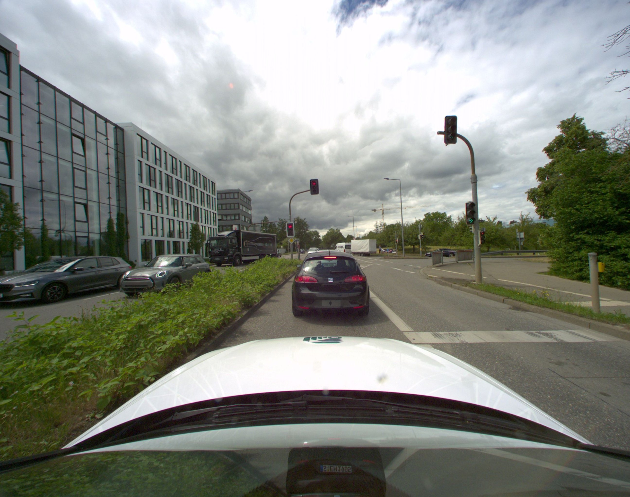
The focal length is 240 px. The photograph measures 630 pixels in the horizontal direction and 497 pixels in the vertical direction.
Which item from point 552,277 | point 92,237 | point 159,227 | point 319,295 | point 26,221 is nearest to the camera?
point 319,295

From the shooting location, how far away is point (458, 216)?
47434 millimetres

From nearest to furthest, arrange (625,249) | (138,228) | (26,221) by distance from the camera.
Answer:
(625,249) → (26,221) → (138,228)

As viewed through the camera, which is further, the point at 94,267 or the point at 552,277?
the point at 552,277

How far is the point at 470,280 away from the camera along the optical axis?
9357mm

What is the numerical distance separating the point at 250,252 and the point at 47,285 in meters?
17.3

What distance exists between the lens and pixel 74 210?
24096 millimetres

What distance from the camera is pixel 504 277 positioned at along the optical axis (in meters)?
10.8

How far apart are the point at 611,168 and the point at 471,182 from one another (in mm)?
5300

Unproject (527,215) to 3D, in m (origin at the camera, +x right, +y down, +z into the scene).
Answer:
(43.12, -6.57, 48.84)

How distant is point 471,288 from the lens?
302 inches

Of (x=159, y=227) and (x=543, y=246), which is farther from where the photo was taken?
(x=159, y=227)

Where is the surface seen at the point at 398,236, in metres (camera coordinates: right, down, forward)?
(15.57, -2.06, 46.64)

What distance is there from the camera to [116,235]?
28972mm

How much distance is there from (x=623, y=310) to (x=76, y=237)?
37324 mm

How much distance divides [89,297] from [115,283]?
161 centimetres

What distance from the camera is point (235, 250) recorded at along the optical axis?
73.3ft

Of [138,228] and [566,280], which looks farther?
[138,228]

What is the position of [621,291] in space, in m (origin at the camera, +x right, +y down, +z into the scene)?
(9.73, 1.42, 7.61)

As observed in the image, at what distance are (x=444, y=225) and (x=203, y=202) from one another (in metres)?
59.0

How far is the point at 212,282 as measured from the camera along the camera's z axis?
22.8ft

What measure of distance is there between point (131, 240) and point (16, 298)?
91.5ft

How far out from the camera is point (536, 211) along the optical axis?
1902 centimetres
